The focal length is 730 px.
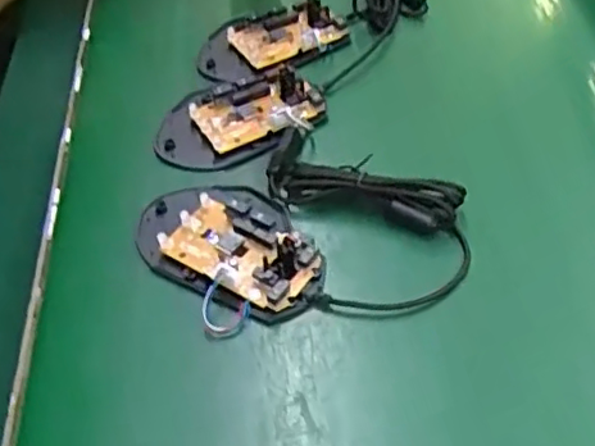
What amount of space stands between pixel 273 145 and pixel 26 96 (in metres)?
0.242

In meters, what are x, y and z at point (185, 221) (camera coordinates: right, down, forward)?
(-0.062, -0.001, 0.397)

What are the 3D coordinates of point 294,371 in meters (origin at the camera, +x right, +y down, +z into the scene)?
(-0.002, 0.070, 0.344)

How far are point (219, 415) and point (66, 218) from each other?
28.7cm

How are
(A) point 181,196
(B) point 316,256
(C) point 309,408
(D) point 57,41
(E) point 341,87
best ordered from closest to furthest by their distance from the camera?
1. (C) point 309,408
2. (B) point 316,256
3. (A) point 181,196
4. (E) point 341,87
5. (D) point 57,41

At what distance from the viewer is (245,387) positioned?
0.346 m

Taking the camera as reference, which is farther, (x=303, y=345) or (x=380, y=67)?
(x=380, y=67)

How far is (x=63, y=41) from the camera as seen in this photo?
1.827 ft

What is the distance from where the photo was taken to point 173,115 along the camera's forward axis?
466 millimetres

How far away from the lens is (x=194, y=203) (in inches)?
16.20

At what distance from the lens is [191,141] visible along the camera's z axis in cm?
45.6

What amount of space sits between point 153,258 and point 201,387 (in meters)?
0.078

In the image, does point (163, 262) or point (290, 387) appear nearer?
point (290, 387)

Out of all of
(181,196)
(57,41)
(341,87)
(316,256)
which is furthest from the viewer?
(57,41)

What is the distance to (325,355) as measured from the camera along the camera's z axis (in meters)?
0.350

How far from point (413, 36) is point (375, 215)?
18.4cm

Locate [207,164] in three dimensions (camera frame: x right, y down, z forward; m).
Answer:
(-0.055, -0.036, 0.441)

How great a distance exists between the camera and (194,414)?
13.85 inches

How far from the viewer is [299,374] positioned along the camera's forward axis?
0.344 meters

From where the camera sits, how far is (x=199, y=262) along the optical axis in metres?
0.381

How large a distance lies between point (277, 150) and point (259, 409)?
0.547 feet

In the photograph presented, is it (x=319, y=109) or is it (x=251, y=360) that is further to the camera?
(x=319, y=109)

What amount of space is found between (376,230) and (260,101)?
121 millimetres
